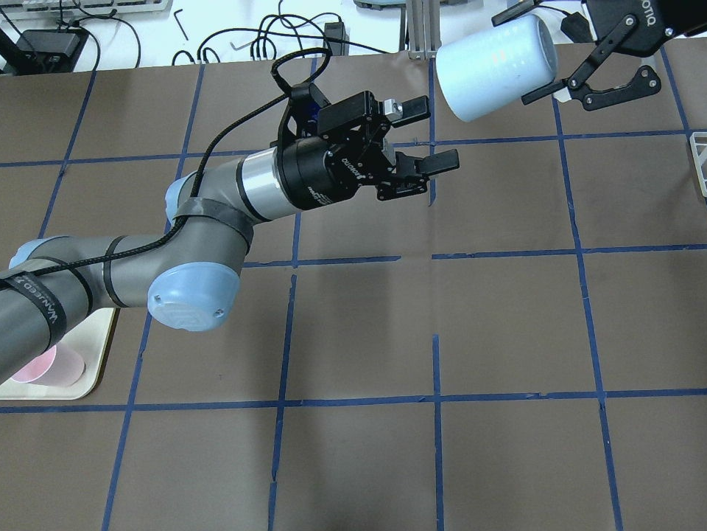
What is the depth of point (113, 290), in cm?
50.3
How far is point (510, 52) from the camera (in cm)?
40.9
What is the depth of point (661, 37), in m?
0.389
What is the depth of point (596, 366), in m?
0.795
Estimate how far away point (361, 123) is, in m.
0.470
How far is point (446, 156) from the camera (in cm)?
55.7
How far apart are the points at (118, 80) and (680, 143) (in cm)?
114.6
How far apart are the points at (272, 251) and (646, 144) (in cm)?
70.9
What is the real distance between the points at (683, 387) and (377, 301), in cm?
49.1
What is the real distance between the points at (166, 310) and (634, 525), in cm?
65.2
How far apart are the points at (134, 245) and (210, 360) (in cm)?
37.2
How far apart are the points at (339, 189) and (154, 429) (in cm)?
53.2
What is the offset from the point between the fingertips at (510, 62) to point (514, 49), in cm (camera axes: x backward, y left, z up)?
3.4, 0.3, -0.4
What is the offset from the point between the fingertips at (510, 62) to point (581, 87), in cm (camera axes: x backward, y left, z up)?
1.8, -5.5, -2.8
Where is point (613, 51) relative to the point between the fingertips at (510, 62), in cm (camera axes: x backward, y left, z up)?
4.4, -7.1, -0.9
